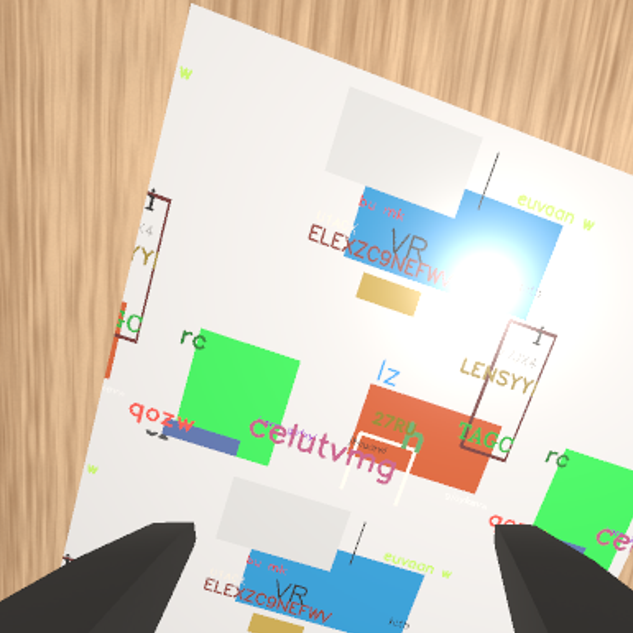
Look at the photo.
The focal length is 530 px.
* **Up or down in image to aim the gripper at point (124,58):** up
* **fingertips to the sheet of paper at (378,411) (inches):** 3.4
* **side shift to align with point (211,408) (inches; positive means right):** -2.2
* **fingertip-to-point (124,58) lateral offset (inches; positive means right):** -2.9
